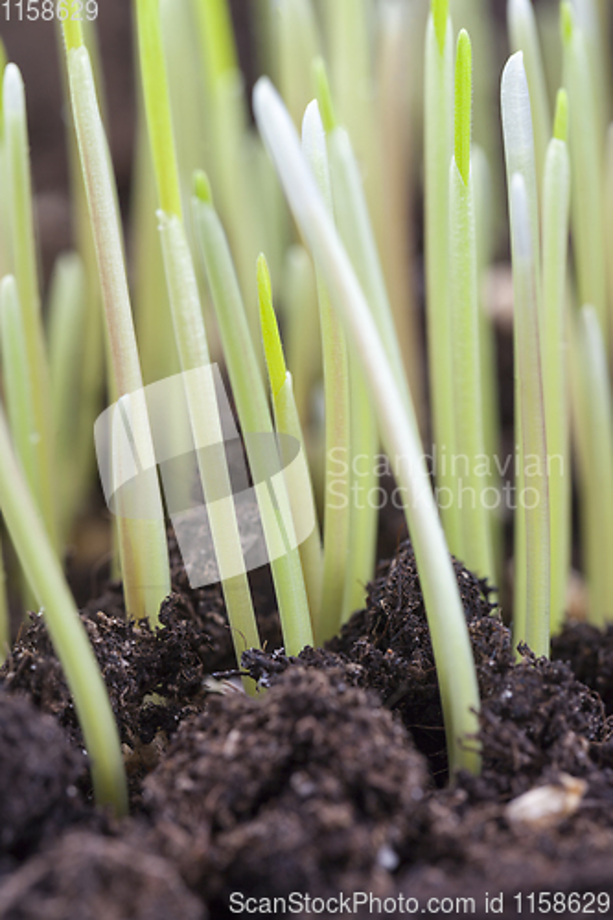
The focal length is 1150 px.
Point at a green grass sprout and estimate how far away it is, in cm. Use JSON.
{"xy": [393, 431], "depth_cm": 8.0}
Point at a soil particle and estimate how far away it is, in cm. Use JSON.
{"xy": [288, 788], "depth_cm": 8.0}
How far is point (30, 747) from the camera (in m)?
0.08
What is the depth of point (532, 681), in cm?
9.0
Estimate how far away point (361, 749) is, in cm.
7.9
